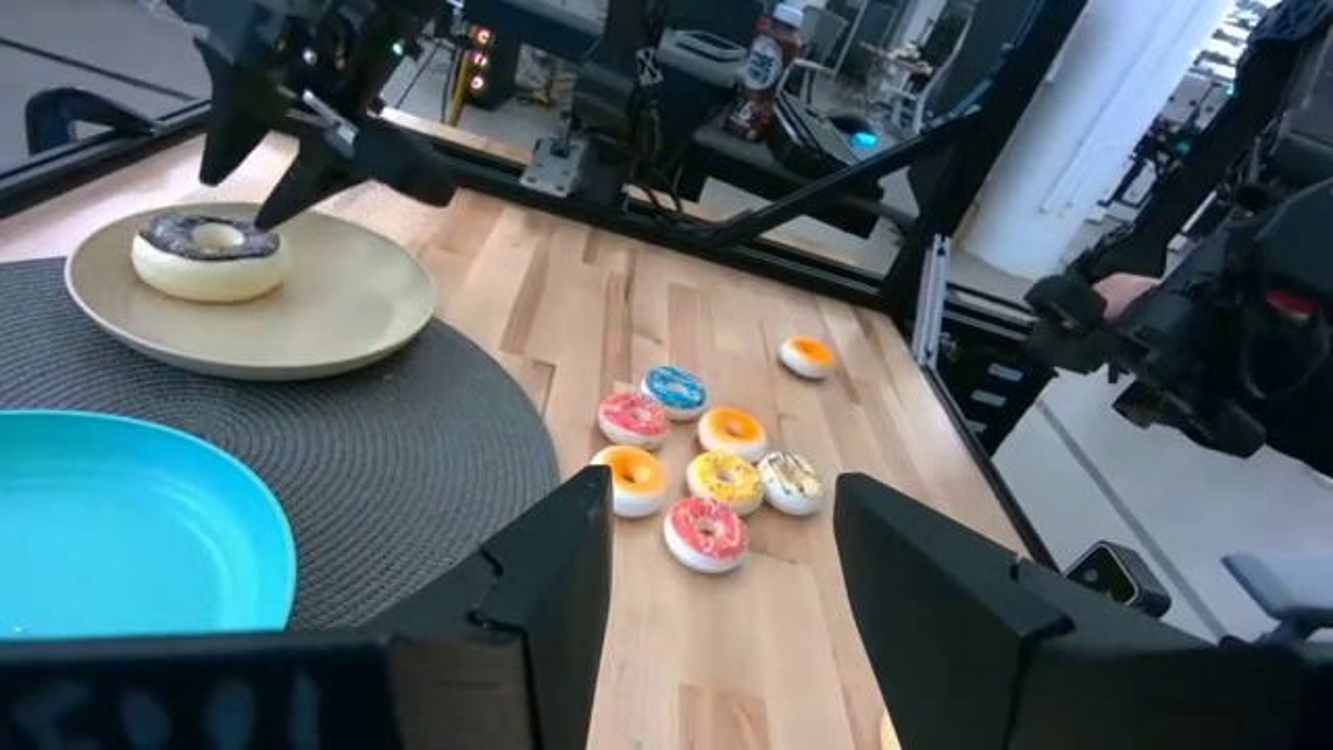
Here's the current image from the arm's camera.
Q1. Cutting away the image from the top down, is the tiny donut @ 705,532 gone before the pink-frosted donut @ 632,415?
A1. no

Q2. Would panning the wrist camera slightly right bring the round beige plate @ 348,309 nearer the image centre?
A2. no

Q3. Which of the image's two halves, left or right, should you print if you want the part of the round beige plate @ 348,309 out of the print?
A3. right

